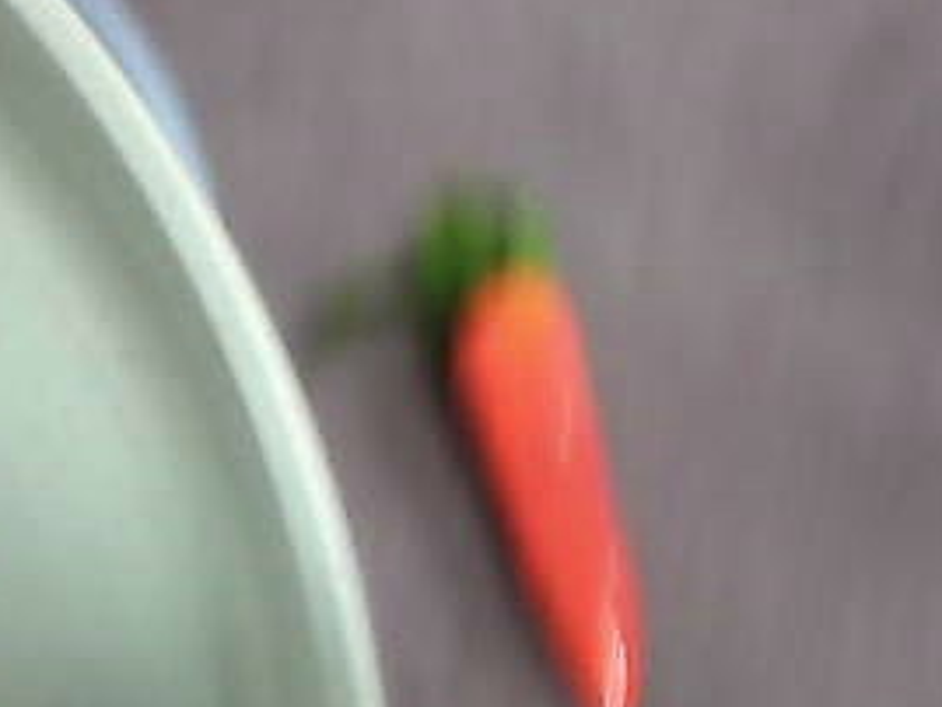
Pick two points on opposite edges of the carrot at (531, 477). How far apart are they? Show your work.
Real size ≈ 3.5 cm
Edges: (490, 493), (602, 452)
Size in pixels = sqrt((602 - 490)^2 + (493 - 452)^2) = 119 px
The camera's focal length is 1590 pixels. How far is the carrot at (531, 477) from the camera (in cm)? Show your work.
Depth = focal length * real size / size in pixels = 1590 * 3.5 / 119 = 46.8 cm
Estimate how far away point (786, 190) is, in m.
0.555
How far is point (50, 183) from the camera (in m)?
0.147
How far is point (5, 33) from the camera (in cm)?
14.1
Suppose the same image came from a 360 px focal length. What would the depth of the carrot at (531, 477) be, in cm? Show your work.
Depth = focal length * real size / size in pixels = 360 * 3.5 / 119 = 10.6 cm
